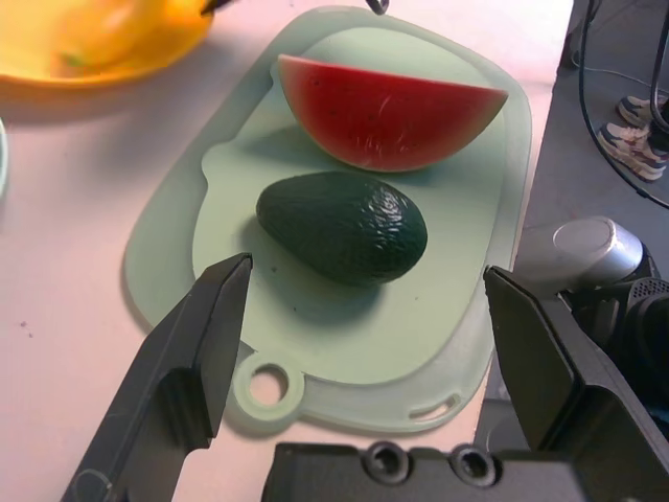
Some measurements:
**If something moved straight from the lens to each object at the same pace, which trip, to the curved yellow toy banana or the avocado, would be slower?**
the curved yellow toy banana

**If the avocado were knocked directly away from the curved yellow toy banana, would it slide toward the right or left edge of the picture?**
right

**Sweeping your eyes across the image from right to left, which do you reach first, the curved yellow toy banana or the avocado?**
the avocado

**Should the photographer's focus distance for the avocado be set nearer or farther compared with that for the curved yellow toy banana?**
nearer

